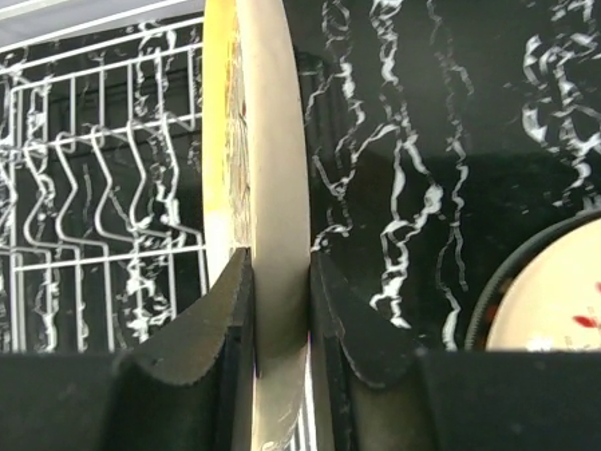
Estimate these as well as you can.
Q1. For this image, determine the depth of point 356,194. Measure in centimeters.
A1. 41.0 centimetres.

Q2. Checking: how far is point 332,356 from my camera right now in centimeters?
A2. 8.0 centimetres.

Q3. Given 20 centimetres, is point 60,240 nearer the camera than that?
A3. Nope.

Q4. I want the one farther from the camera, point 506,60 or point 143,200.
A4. Probably point 143,200.

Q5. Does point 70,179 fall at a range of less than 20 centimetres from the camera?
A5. Nope.

